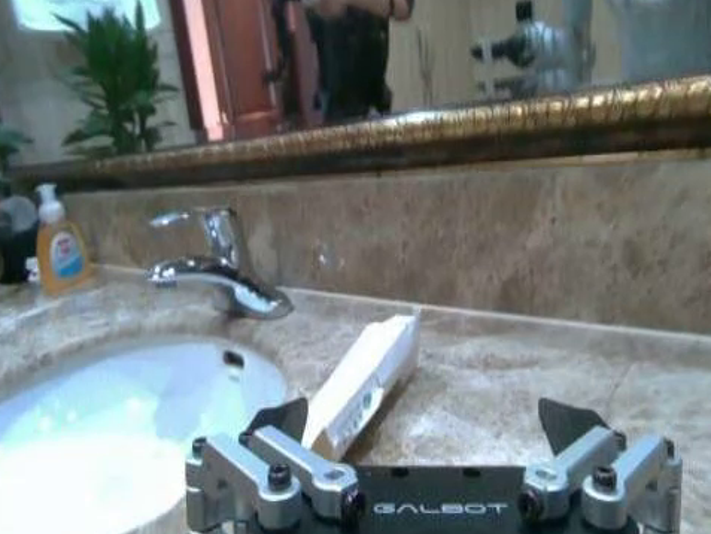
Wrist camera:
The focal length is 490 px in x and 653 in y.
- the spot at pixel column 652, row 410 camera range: 35.5 cm.
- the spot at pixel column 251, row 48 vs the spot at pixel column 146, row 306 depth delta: 155.8 cm.
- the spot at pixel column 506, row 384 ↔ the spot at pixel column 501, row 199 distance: 16.0 cm.
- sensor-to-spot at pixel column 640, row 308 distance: 44.4 cm.
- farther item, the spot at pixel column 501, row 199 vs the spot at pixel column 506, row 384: The spot at pixel column 501, row 199.
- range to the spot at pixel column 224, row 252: 67.8 cm.
